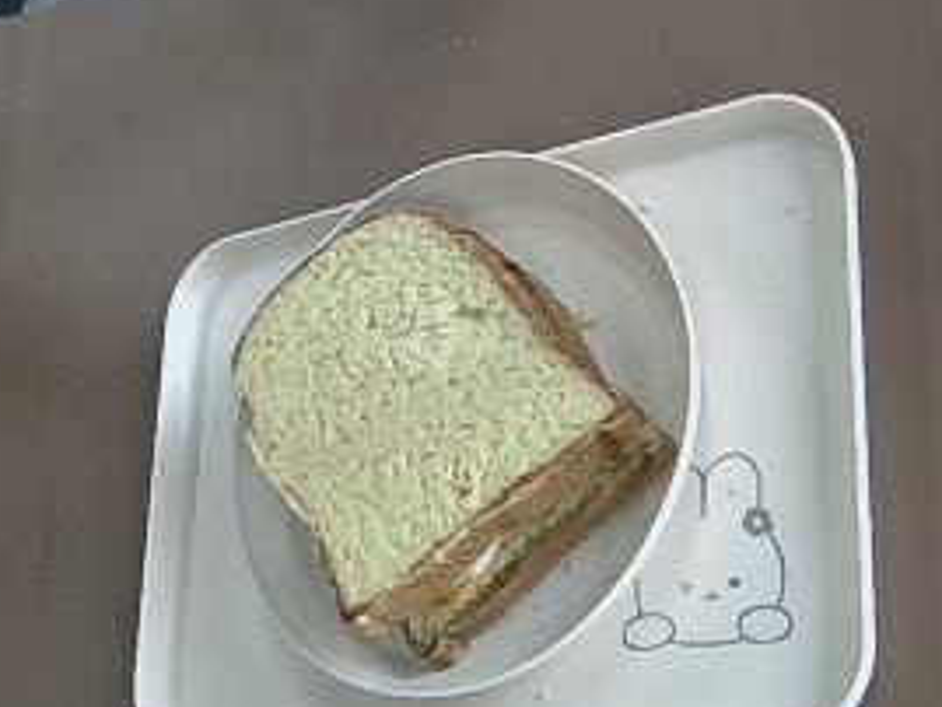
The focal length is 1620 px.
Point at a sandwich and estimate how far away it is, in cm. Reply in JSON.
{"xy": [435, 418], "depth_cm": 54.6}
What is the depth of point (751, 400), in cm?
53.5
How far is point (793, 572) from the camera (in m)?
0.511
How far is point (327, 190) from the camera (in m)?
0.679
